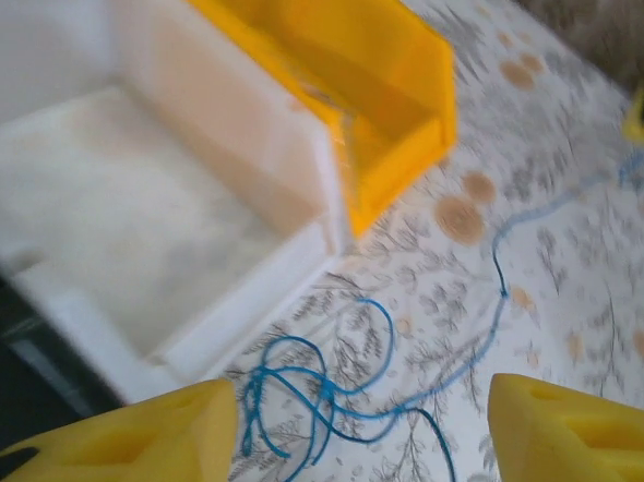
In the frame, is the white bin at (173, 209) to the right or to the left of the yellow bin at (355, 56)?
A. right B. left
B. left
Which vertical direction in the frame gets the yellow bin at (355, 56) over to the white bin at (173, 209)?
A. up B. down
B. down
